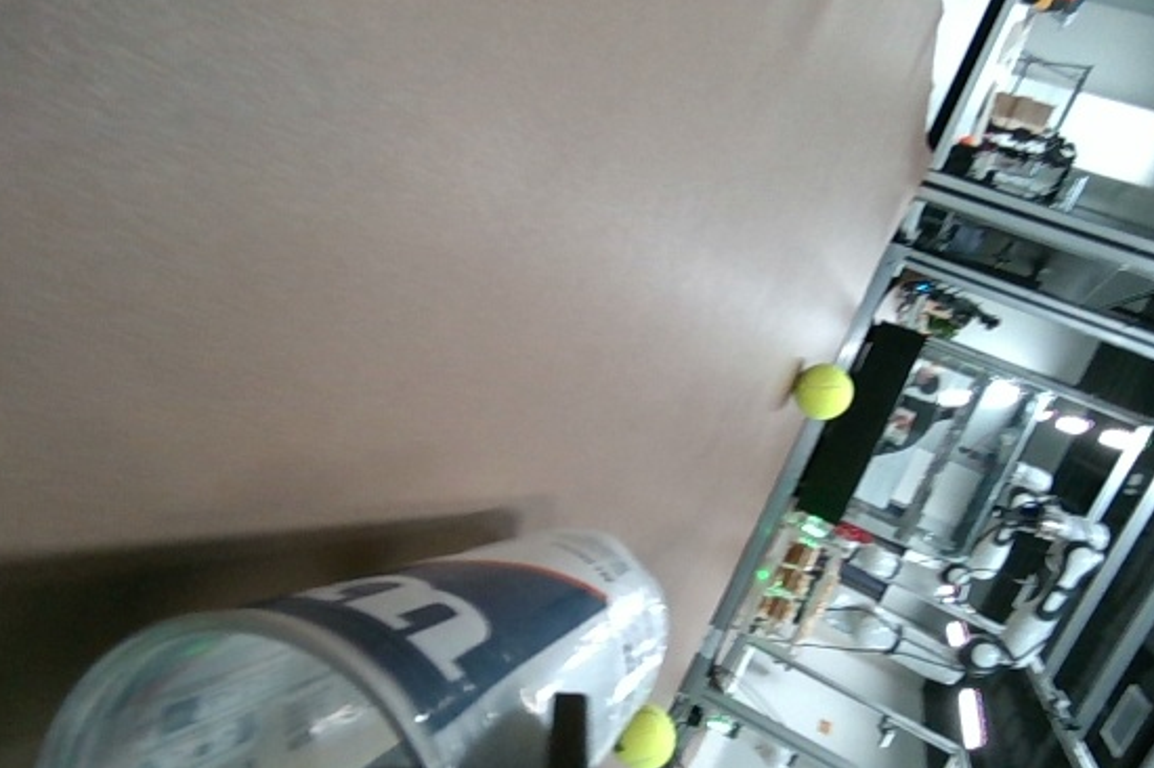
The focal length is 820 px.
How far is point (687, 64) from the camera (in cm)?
26.7
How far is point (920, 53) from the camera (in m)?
0.738
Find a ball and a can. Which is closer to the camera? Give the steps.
Ball: pixel (823, 389), depth ≈ 97.3 cm
Can: pixel (426, 668), depth ≈ 13.0 cm
Comparison: 13.0 < 97.3
Answer: can
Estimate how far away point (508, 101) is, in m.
0.186
